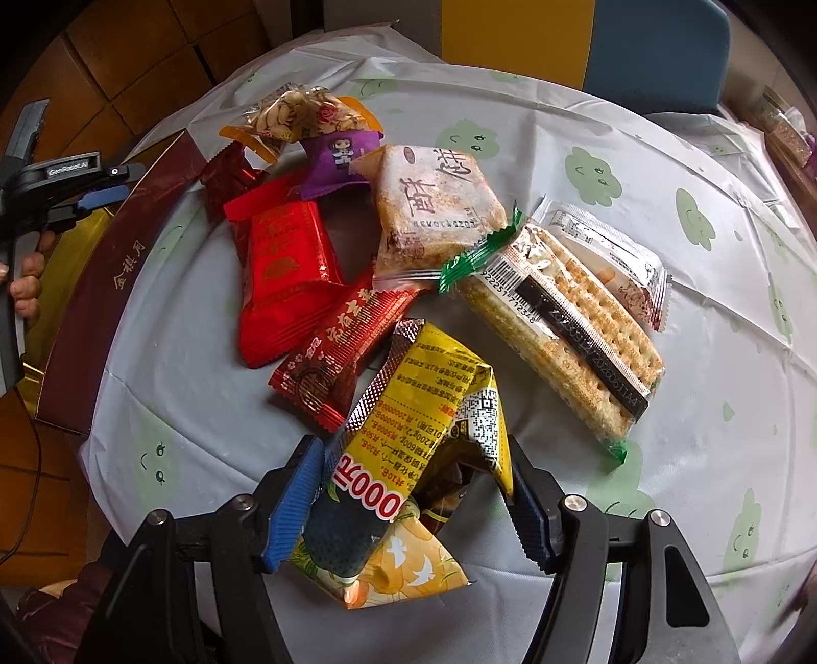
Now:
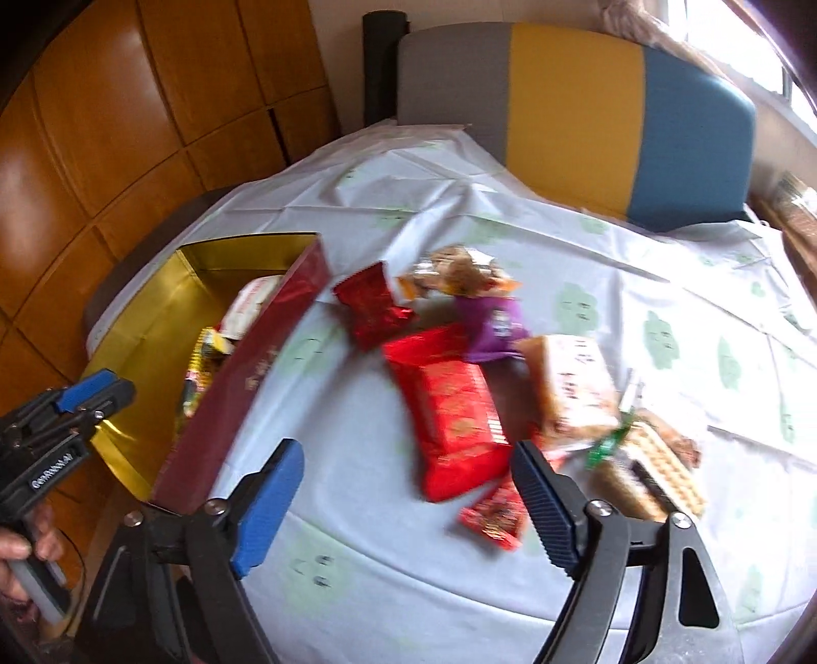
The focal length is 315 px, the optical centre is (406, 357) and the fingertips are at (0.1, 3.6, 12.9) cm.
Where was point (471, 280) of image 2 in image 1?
[308, 115]
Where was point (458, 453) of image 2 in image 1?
[271, 299]
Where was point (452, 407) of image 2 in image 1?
[272, 249]
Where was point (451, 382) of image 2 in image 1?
[277, 224]
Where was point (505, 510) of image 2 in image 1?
[320, 368]
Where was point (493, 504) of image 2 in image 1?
[303, 360]
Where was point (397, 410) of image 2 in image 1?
[231, 271]
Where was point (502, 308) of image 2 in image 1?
[346, 138]
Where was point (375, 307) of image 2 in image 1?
[227, 175]
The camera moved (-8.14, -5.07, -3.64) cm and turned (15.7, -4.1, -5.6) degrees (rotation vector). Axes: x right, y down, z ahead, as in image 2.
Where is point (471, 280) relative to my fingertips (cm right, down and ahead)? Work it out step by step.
Match in image 1: (308, 115)
Lens distortion: too large to triangulate
Depth by eye ≈ 21.1 cm
Right of the camera ≈ 4.5 cm
Down from the camera ≈ -5.4 cm
Offset = (right, down, depth) - fingertips = (4.5, -5.4, 21.1) - (0.1, 3.6, 12.9) = (4.4, -9.0, 8.2) cm
Is that point where the fingertips would close? no
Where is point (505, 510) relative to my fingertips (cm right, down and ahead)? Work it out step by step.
Match in image 1: (320, 368)
Lens distortion: too large to triangulate
Depth by eye ≈ 15.3 cm
Right of the camera ≈ 5.5 cm
Down from the camera ≈ 8.5 cm
Offset = (right, down, depth) - fingertips = (5.5, 8.5, 15.3) - (0.1, 3.6, 12.9) = (5.4, 4.9, 2.4) cm
Is that point where the fingertips would close? no
